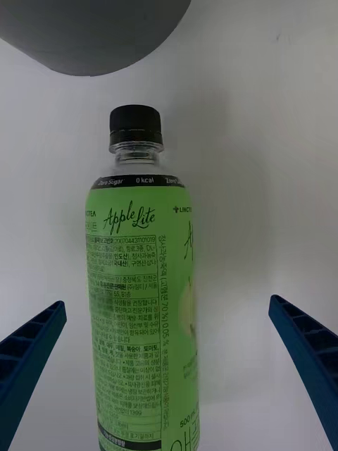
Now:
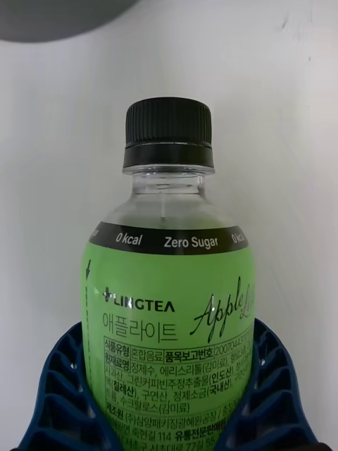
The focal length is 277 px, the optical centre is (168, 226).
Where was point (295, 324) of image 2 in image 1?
[301, 270]
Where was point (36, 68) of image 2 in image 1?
[104, 94]
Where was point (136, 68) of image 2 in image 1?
[170, 84]
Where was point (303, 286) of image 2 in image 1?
[306, 239]
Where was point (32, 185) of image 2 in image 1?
[103, 172]
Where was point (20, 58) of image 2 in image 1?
[94, 88]
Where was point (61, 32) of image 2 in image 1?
[120, 68]
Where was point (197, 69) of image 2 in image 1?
[214, 80]
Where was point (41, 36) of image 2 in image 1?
[108, 72]
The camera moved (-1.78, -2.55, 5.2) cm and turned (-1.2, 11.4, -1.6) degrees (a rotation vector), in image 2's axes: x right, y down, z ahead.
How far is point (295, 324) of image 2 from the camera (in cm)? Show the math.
Match in image 1: (301, 270)
Lens distortion: small
Corrected for the turn = (301, 270) rotated by (1.2, -11.4, 1.6) degrees = (237, 264)
Shift in y = 264 - 324 = -60 px
Pixels from centre = 264 - 226 = 38 px
Depth = (focal length × move down - pixels from centre × move ahead) / shift = (277 × (-2.55) - 38 × 5.2) / (-60) = (-706.35 - 197.6) / (-60) = -903.95 / (-60) = 15.1 cm
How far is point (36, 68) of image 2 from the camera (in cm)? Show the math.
Match in image 1: (104, 94)
Lens distortion: small
Corrected for the turn = (104, 94) rotated by (1.2, -11.4, 1.6) degrees = (45, 75)
Shift in x = 45 - 36 = 9 px, too small to triangulate
Estimated depth ≈ 13.4 cm
